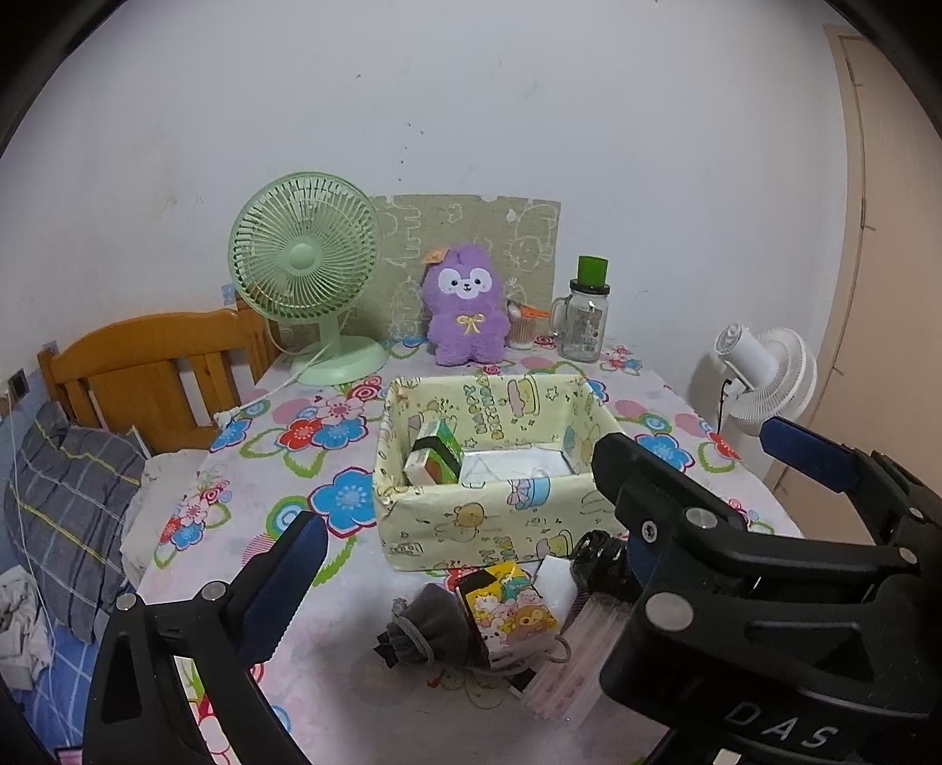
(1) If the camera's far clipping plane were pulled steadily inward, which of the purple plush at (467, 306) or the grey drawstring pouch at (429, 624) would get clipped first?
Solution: the purple plush
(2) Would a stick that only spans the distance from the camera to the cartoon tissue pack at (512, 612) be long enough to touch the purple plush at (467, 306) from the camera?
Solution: no
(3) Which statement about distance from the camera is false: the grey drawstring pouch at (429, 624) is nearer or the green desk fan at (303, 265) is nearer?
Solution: the green desk fan is nearer
